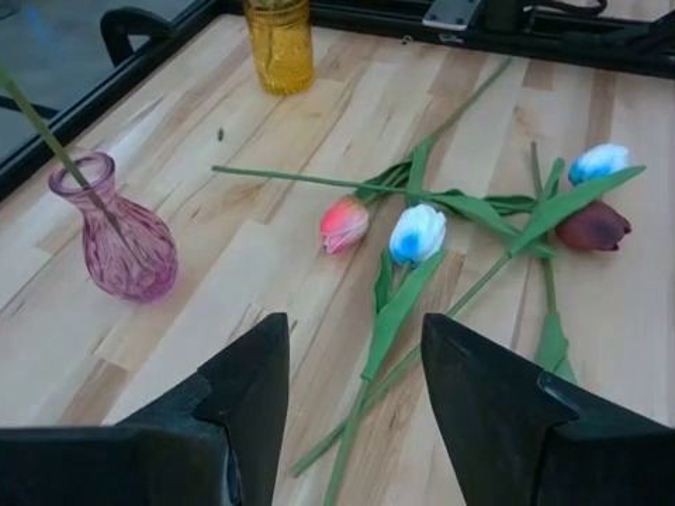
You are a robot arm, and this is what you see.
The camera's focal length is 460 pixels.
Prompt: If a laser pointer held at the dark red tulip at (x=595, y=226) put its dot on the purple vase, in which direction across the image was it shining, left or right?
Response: left

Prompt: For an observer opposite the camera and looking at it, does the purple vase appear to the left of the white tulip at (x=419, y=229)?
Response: no

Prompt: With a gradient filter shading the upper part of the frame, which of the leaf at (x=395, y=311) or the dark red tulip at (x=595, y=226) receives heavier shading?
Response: the dark red tulip

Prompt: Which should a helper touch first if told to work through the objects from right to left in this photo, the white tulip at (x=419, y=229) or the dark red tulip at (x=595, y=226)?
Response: the dark red tulip

